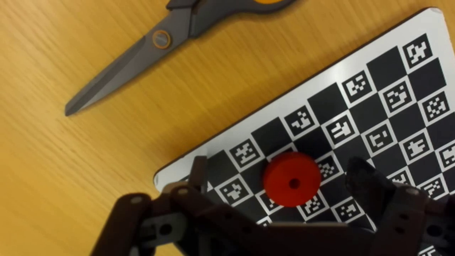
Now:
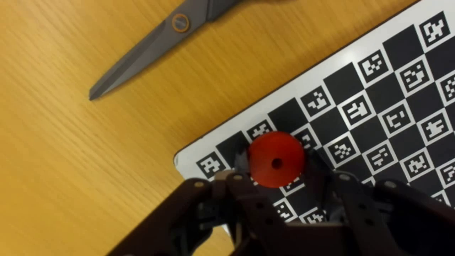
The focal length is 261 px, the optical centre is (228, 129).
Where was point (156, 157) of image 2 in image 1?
[137, 173]
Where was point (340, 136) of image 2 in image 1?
[324, 155]
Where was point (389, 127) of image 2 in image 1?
[372, 146]
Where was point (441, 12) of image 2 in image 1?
[424, 35]
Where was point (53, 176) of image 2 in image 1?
[27, 192]
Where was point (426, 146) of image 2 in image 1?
[407, 165]
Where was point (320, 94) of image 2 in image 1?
[304, 114]
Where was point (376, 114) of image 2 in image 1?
[360, 134]
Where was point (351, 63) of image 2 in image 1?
[335, 83]
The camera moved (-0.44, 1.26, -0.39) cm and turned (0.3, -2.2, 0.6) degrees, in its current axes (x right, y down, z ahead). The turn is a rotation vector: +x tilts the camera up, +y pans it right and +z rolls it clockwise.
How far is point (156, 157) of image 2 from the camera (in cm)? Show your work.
Match in image 1: (137, 173)
Lens distortion: small
Without the rotation = (137, 173) rotated by (-0.3, 2.2, -0.6) degrees = (148, 175)
Disparity in y = 175 - 157 = 18 px
Pixels from centre = 175 - 129 = 46 px
Depth = (focal length * move down - pixels from centre * move ahead) / disparity = (261 * 1.26 - 46 * (-0.39)) / 18 = (328.86 - (-17.94)) / 18 = 346.8 / 18 = 19.3 cm
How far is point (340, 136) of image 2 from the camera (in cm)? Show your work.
Match in image 1: (324, 155)
Lens distortion: small
Without the rotation = (324, 155) rotated by (-0.3, 2.2, -0.6) degrees = (336, 156)
Disparity in y = 156 - 136 = 20 px
Pixels from centre = 156 - 129 = 27 px
Depth = (focal length * move down - pixels from centre * move ahead) / disparity = (261 * 1.26 - 27 * (-0.39)) / 20 = (328.86 - (-10.53)) / 20 = 339.39 / 20 = 17.0 cm
